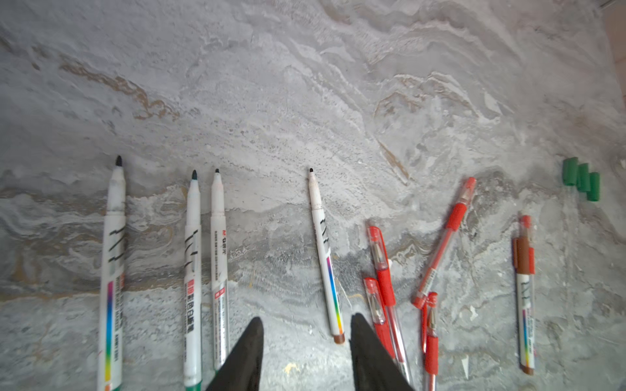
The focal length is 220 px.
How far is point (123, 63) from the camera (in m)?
0.150
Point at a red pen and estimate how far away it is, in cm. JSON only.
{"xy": [464, 200], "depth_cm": 23.1}
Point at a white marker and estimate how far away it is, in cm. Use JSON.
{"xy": [192, 353], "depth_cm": 13.5}
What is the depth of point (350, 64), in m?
0.212
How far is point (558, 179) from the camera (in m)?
0.310
